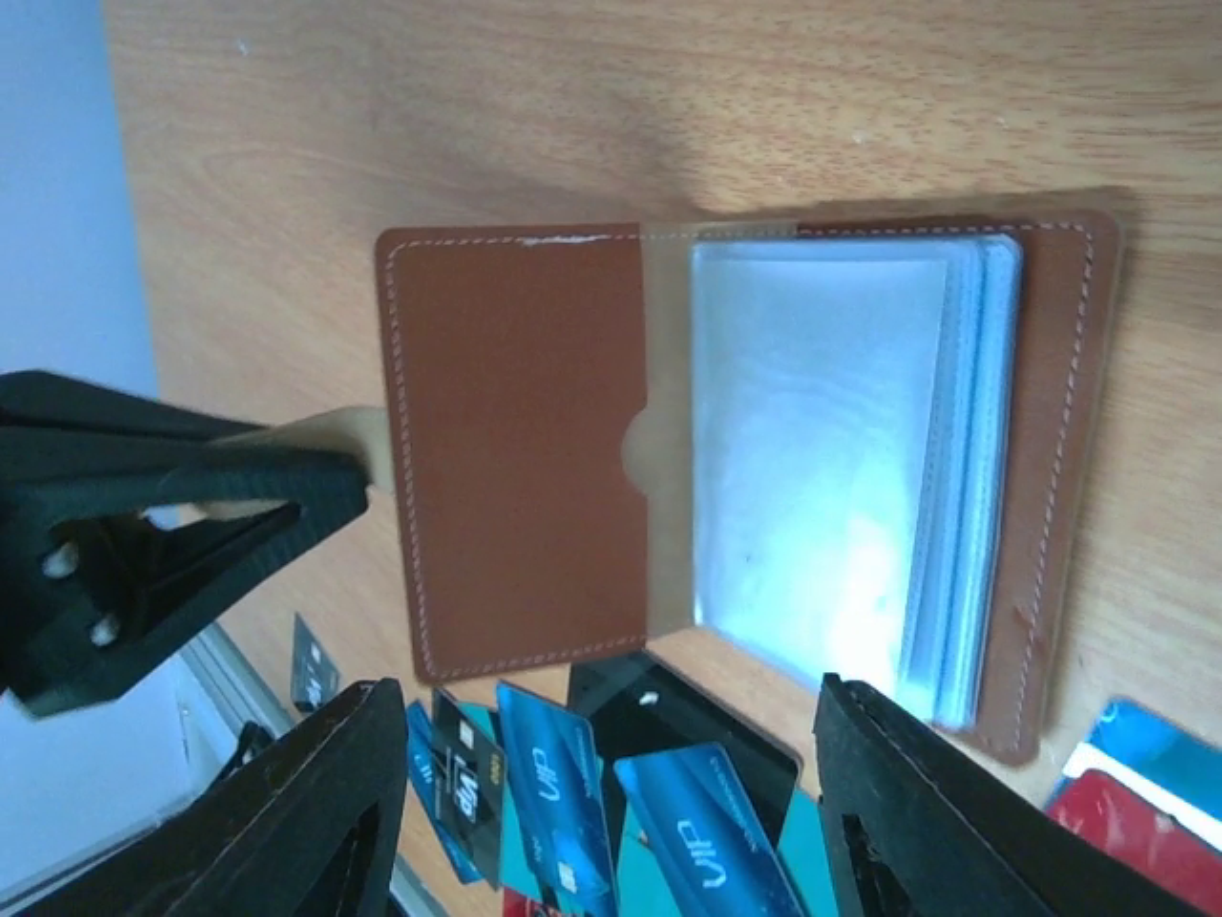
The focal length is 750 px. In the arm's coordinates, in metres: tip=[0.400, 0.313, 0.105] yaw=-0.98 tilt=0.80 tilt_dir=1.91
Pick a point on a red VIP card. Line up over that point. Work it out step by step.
Red VIP card: pixel (1096, 807)
Where the gripper would land: (894, 547)
Gap right in the image ≈ 0.040 m
Gap up in the image ≈ -0.045 m
Image right, in the arm's axes = (cos(yaw), sin(yaw)) = (cos(-0.98), sin(-0.98)) = (0.557, -0.830)
Image up, in the arm's axes = (-sin(yaw), cos(yaw)) = (0.830, 0.557)
Move = gap right * image right + gap up * image up = 0.040 * (0.557, -0.830) + (-0.045) * (0.830, 0.557) = (-0.015, -0.058) m
Goal = tip + move = (0.400, 0.313) + (-0.015, -0.058) = (0.385, 0.255) m
Length of the move = sqrt((-0.015)^2 + (-0.058)^2) = 0.060 m
Lined up before moving (within 0.02 m)? 0.060 >= 0.02, so no
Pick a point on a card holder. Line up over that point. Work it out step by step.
Card holder: pixel (537, 342)
Where the gripper would land: (894, 547)
Gap right in the image ≈ -0.067 m
Gap up in the image ≈ 0.038 m
Image right, in the arm's axes = (cos(yaw), sin(yaw)) = (cos(-0.98), sin(-0.98)) = (0.557, -0.830)
Image up, in the arm's axes = (-sin(yaw), cos(yaw)) = (0.830, 0.557)
Move = gap right * image right + gap up * image up = -0.067 * (0.557, -0.830) + 0.038 * (0.830, 0.557) = (-0.006, 0.077) m
Goal = tip + move = (0.400, 0.313) + (-0.006, 0.077) = (0.394, 0.390) m
Length of the move = sqrt((-0.006)^2 + 0.077^2) = 0.077 m
Lined up before moving (within 0.02 m)? 0.077 >= 0.02, so no
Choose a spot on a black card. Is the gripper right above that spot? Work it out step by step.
Black card: pixel (468, 763)
Where the gripper would land: (894, 547)
Gap right in the image ≈ -0.179 m
Gap up in the image ≈ -0.157 m
Image right, in the arm's axes = (cos(yaw), sin(yaw)) = (cos(-0.98), sin(-0.98)) = (0.557, -0.830)
Image up, in the arm's axes = (-sin(yaw), cos(yaw)) = (0.830, 0.557)
Move = gap right * image right + gap up * image up = -0.179 * (0.557, -0.830) + (-0.157) * (0.830, 0.557) = (-0.230, 0.061) m
Goal = tip + move = (0.400, 0.313) + (-0.230, 0.061) = (0.170, 0.374) m
Length of the move = sqrt((-0.230)^2 + 0.061^2) = 0.238 m
Lined up (within 0.02 m)? 0.238 >= 0.02, so no
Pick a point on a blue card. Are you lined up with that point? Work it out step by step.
Blue card: pixel (707, 839)
Where the gripper would land: (894, 547)
Gap right in the image ≈ -0.051 m
Gap up in the image ≈ -0.112 m
Image right, in the arm's axes = (cos(yaw), sin(yaw)) = (cos(-0.98), sin(-0.98)) = (0.557, -0.830)
Image up, in the arm's axes = (-sin(yaw), cos(yaw)) = (0.830, 0.557)
Move = gap right * image right + gap up * image up = -0.051 * (0.557, -0.830) + (-0.112) * (0.830, 0.557) = (-0.121, -0.020) m
Goal = tip + move = (0.400, 0.313) + (-0.121, -0.020) = (0.279, 0.293) m
Length of the move = sqrt((-0.121)^2 + (-0.020)^2) = 0.123 m
Lined up (within 0.02 m)? 0.123 >= 0.02, so no
